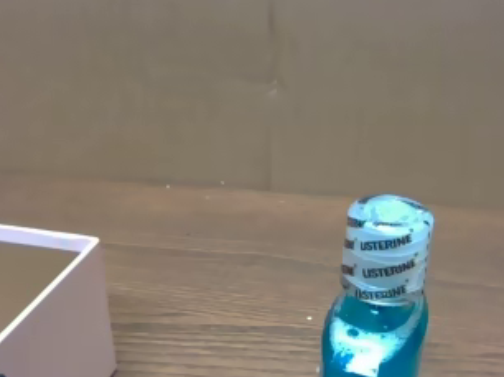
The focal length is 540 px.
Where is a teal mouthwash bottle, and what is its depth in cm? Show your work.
Location: (374, 328)
Edge pixels: (322, 345), (419, 362)
Span in the image = √((419 − 322)² + (362 − 345)²) = 98 px
True span ≈ 3.7 cm
Depth = focal length × true span / span in the image = 540 × 3.7 / 98 = 20.4 cm
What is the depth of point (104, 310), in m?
0.34
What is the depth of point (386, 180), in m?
0.61
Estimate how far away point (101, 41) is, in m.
0.60
